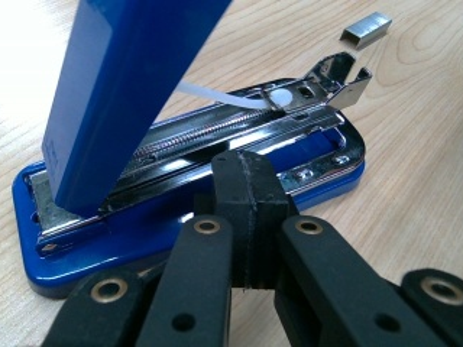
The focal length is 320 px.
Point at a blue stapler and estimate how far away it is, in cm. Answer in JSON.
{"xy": [103, 198], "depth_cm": 9.1}
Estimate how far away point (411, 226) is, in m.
0.12
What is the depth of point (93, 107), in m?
0.07
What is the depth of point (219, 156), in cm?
9.1
